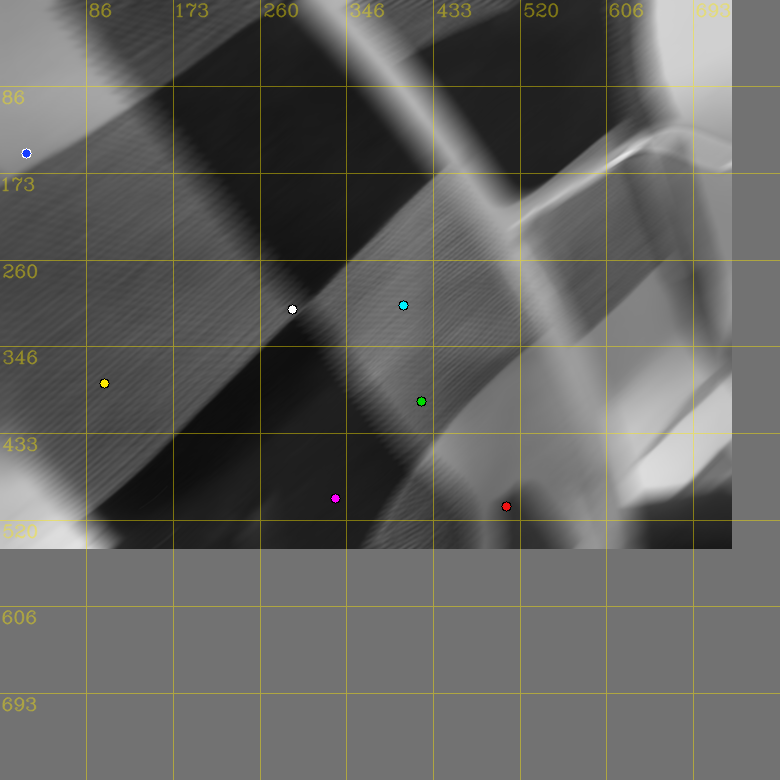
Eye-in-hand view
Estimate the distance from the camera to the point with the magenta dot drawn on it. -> roughly 16.9 cm
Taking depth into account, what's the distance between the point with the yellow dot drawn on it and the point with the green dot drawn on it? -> roughly 10.9 cm
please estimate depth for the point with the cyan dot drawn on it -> roughly 17.5 cm
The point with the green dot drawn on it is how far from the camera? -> roughly 18.2 cm
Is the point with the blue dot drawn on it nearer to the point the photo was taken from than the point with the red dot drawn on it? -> no
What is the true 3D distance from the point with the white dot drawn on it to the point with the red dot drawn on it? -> roughly 9.3 cm
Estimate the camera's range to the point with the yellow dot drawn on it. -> roughly 13.9 cm
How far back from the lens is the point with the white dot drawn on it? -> roughly 15.9 cm
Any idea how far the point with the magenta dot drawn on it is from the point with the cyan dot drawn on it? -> roughly 7.0 cm
